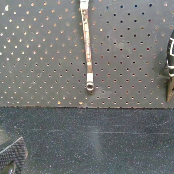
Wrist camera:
How far must the end effector travel sideways and vertically to aim directly at the pliers at <172, 51>? Answer: Right 11.9 cm / up 0.8 cm.
can u tell if the wrench at <86, 48> is left or right of gripper Answer: Left.
What vertical correction in the tool frame aligns the tool tip with the wrench at <86, 48>? Answer: Up 0.4 cm.
